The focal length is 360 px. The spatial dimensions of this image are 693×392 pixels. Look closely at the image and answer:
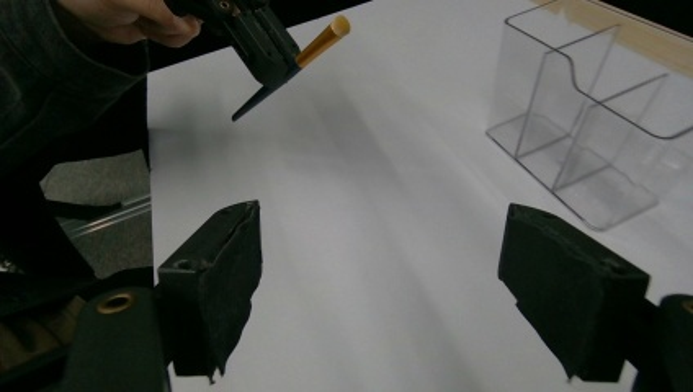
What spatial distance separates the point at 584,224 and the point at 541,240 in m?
0.21

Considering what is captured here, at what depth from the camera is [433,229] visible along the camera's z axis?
266 mm

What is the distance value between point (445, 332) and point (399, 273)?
0.05m

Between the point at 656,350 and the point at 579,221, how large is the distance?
0.22m

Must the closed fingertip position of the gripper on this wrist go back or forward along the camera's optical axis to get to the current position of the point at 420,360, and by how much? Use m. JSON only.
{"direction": "forward", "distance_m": 0.098}

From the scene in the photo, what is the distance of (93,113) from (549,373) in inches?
15.18

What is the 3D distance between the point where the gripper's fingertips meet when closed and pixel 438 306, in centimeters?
14.3

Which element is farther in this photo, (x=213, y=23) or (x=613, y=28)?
(x=613, y=28)

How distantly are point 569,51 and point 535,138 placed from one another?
60 mm

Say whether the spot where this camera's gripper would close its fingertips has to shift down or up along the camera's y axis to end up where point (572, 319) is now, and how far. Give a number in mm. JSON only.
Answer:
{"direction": "down", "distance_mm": 19}

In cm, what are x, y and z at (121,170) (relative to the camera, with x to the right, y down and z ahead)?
(-92.3, -10.4, 145.4)

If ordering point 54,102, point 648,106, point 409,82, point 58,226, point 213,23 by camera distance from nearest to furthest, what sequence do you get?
point 213,23, point 648,106, point 54,102, point 409,82, point 58,226

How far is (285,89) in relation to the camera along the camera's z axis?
0.42 meters

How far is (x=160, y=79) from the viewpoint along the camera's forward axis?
47.0 centimetres

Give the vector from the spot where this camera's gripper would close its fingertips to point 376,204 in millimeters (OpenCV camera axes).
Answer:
(16, 1, 177)

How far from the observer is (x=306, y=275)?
0.849 ft

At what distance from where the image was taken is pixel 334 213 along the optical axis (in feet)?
0.95

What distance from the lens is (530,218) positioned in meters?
0.09

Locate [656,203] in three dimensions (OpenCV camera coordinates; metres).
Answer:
(0.218, 0.005, 0.247)

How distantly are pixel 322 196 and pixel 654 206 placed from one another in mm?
244

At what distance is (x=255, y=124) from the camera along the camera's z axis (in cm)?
38.2

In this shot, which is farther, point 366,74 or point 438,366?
point 366,74

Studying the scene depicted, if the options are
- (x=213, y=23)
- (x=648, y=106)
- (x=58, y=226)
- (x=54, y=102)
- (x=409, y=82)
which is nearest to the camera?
(x=213, y=23)

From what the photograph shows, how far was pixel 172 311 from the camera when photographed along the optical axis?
66mm

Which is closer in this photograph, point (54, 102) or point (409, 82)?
point (54, 102)

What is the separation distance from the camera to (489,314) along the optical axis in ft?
0.72

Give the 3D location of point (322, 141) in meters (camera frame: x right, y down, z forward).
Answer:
(-0.023, -0.054, 0.348)
